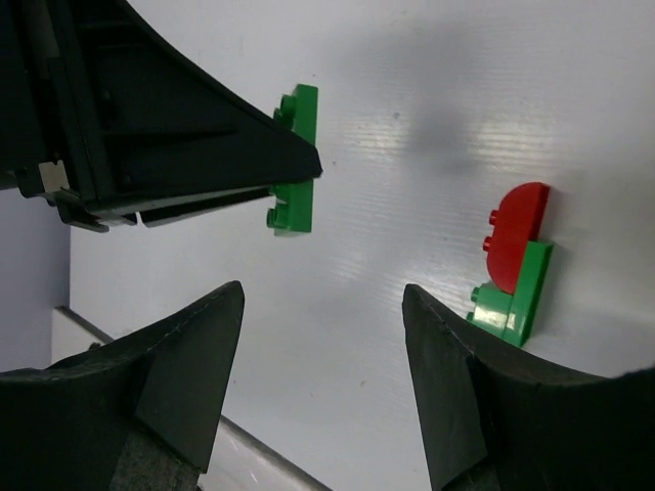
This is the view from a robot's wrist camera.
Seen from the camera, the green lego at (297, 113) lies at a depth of 16 cm.
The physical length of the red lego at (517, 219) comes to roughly 6 cm.
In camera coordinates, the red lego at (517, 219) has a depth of 22 cm.
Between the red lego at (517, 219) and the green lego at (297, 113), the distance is 13 cm.
